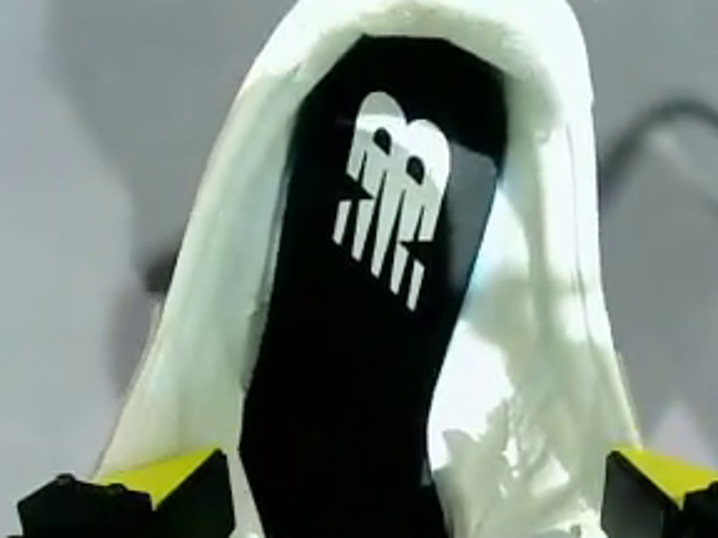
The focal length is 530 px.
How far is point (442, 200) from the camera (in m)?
0.150
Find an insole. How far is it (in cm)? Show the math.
Location: (397, 148)
Endpoints: (267, 314), (450, 338)
Size in pixels = √((450 - 267)² + (338 - 314)²) = 185 px
Actual size ≈ 5.5 cm
Distance = focal length × actual size / size in pixels = 530 × 5.5 / 185 = 15.8 cm
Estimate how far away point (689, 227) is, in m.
0.213
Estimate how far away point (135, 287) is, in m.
0.180
